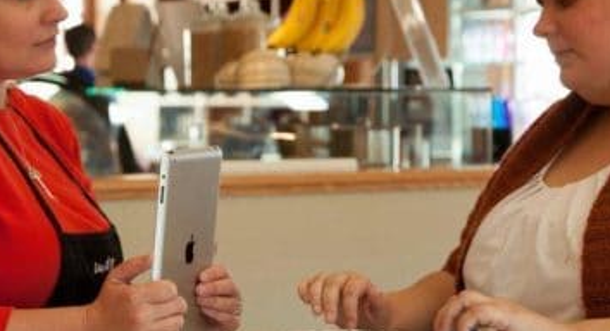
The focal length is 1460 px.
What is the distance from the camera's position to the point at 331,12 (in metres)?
4.32

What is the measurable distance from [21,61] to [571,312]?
0.77 meters

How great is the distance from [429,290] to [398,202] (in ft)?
4.96

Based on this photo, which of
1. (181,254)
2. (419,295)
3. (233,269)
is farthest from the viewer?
(233,269)

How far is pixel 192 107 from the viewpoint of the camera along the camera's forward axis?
4033mm

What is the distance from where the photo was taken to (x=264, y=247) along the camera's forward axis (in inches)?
137

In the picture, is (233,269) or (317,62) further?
(317,62)

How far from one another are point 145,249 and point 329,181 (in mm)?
507

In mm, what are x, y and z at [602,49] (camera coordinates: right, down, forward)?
(387, -151, 1895)

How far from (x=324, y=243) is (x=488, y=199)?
1.45m

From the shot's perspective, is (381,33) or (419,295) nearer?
(419,295)

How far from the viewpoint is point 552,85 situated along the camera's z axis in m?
8.72

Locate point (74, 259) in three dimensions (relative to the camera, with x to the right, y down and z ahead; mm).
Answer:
(-287, 117, 1826)

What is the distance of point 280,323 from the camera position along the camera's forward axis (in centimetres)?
349

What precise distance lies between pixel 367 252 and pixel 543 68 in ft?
17.6

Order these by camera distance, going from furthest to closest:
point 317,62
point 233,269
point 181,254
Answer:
1. point 317,62
2. point 233,269
3. point 181,254

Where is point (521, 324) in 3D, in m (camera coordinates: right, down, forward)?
(0.24, 0.18, 1.61)

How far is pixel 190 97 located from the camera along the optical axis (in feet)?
13.2

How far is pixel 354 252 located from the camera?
3590 millimetres

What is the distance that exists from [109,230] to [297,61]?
221 cm

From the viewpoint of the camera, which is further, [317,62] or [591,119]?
[317,62]

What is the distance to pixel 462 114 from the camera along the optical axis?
13.5 feet

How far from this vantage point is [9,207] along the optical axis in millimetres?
1762
